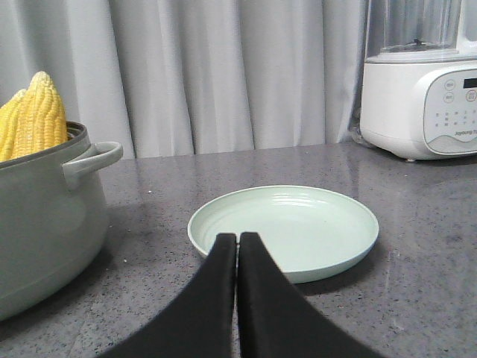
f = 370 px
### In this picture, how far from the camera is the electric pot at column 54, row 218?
31.1cm

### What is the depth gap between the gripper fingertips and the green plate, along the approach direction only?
26.3cm

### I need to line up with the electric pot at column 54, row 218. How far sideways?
15.2cm left

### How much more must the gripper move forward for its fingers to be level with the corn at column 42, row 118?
27.1cm

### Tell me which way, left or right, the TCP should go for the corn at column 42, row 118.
Left

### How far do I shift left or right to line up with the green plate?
9.1cm right

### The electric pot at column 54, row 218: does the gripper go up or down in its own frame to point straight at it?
Down

